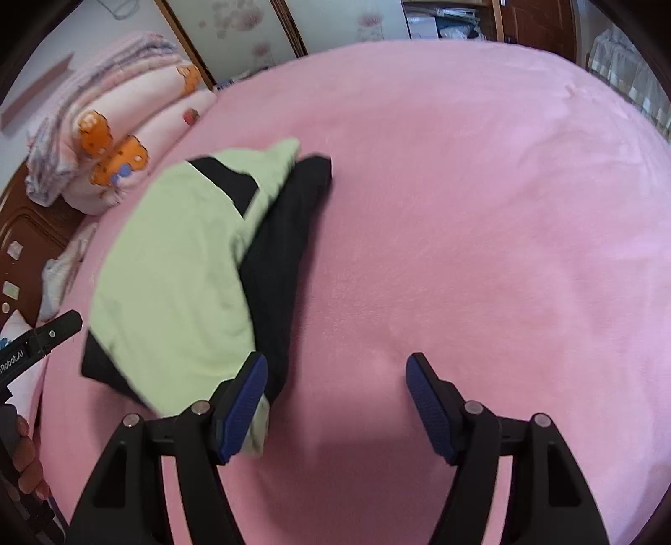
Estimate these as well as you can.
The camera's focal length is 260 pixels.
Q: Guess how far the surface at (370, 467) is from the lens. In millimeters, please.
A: 139 mm
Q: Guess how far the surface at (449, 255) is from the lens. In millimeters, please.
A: 193 mm
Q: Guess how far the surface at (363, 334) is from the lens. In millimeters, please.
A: 185 mm
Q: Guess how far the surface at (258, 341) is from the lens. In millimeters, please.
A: 162 mm
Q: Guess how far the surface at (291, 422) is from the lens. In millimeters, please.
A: 167 mm
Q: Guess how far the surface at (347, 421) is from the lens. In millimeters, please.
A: 158 mm
